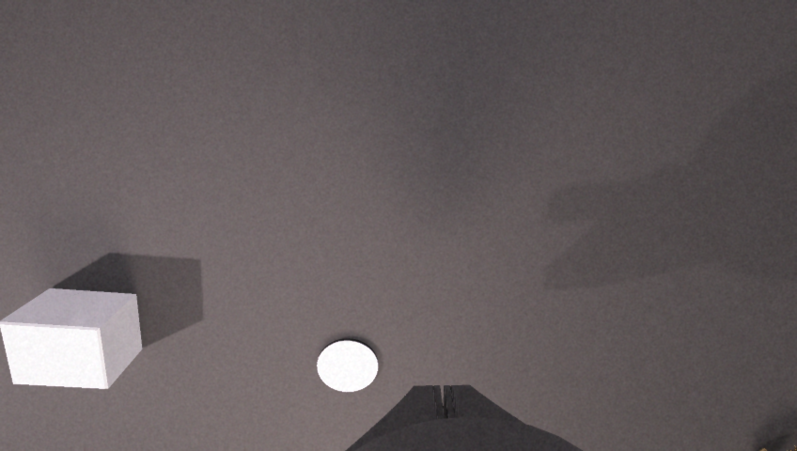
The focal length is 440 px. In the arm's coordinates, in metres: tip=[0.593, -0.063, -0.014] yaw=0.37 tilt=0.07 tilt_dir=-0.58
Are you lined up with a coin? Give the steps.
Coin: at (347, 365)
Where the gripper would land: (429, 329)
Error right in the image ~ -0.035 m
Error up in the image ~ -0.014 m
Image right, in the arm's axes = (cos(yaw), sin(yaw)) = (cos(0.37), sin(0.37)) = (0.932, 0.362)
Image up, in the arm's axes = (-sin(yaw), cos(yaw)) = (-0.362, 0.932)
Move = error right * image right + error up * image up = -0.035 * (0.932, 0.362) + (-0.014) * (-0.362, 0.932) = (-0.028, -0.026) m
Goal = tip + move = (0.593, -0.063) + (-0.028, -0.026) = (0.565, -0.089) m
Length of the move = sqrt((-0.028)**2 + (-0.026)**2) = 0.038 m
Lined up (within 0.02 m)? 0.038 >= 0.02, so no
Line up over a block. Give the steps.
Block: at (72, 338)
Where the gripper would land: (429, 329)
Error right in the image ~ -0.124 m
Error up in the image ~ 0.017 m (measured parallel to the ground, though from here the point appears below the landing spot)
Image right, in the arm's axes = (cos(yaw), sin(yaw)) = (cos(0.37), sin(0.37)) = (0.932, 0.362)
Image up, in the arm's axes = (-sin(yaw), cos(yaw)) = (-0.362, 0.932)
Move = error right * image right + error up * image up = -0.124 * (0.932, 0.362) + 0.017 * (-0.362, 0.932) = (-0.122, -0.029) m
Goal = tip + move = (0.593, -0.063) + (-0.122, -0.029) = (0.471, -0.092) m
Length of the move = sqrt((-0.122)**2 + (-0.029)**2) = 0.125 m
Lined up already (within 0.02 m)? 0.125 >= 0.02, so no
